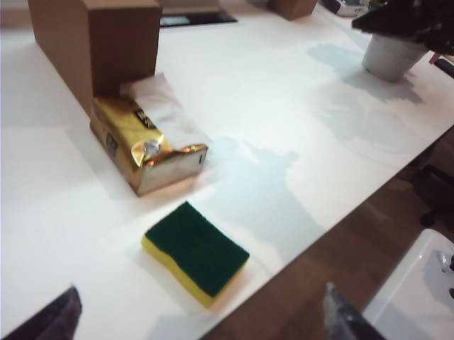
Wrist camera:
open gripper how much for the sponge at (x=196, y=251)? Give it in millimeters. 69 mm
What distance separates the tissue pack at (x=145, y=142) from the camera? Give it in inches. 15.4 in
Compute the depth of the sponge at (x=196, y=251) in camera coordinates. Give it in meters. 0.351 m
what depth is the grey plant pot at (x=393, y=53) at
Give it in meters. 0.838 m
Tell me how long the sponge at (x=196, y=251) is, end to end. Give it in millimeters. 101 mm
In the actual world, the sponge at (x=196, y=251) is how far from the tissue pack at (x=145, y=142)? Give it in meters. 0.146 m
